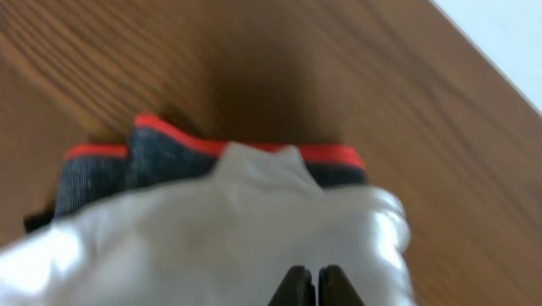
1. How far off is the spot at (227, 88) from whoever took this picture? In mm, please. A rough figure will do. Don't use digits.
three hundred fourteen millimetres
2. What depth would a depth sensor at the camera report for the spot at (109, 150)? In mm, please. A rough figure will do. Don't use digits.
two hundred forty-four millimetres
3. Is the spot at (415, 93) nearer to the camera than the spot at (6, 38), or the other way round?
the spot at (6, 38)
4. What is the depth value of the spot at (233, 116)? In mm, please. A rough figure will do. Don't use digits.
three hundred eight millimetres
